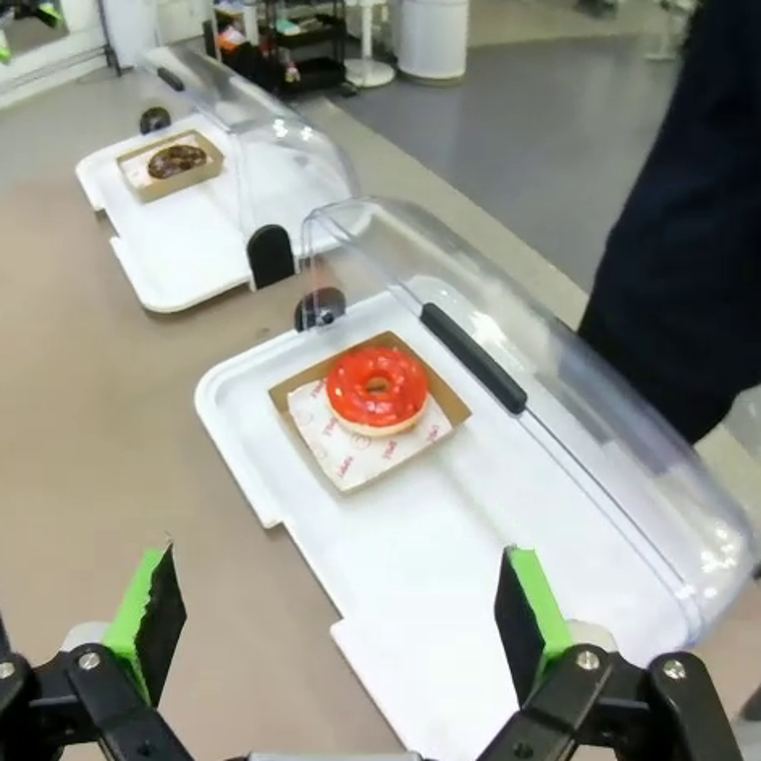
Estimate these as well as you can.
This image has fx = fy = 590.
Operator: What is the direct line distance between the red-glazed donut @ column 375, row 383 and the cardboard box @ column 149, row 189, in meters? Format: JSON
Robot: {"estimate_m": 0.481}
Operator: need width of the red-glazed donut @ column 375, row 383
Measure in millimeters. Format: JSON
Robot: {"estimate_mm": 90}
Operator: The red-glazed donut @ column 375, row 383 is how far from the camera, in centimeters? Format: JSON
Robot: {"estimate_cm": 53.8}
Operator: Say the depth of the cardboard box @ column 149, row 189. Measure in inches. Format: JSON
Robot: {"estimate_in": 30.7}
